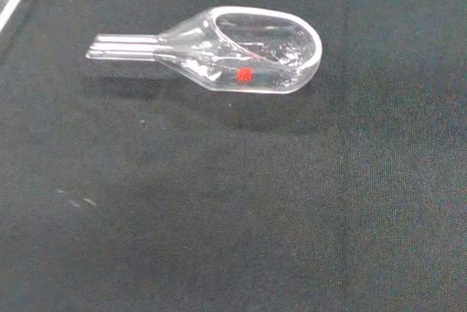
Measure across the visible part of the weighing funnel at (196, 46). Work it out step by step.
Physical size: about 11.8 cm
Edges: (94, 39), (321, 55)
Size in the image = sqrt((321 - 94)^2 + (55 - 39)^2) = 228 px
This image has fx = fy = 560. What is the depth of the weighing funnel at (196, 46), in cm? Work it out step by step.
Distance from the camera = focal length * physical size / size in the image = 560 * 11.8 / 228 = 29.0 cm
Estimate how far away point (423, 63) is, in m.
0.250
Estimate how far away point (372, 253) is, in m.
0.201
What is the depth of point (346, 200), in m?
0.215
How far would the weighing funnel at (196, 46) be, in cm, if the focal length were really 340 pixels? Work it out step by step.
Distance from the camera = focal length * physical size / size in the image = 340 * 11.8 / 228 = 17.6 cm
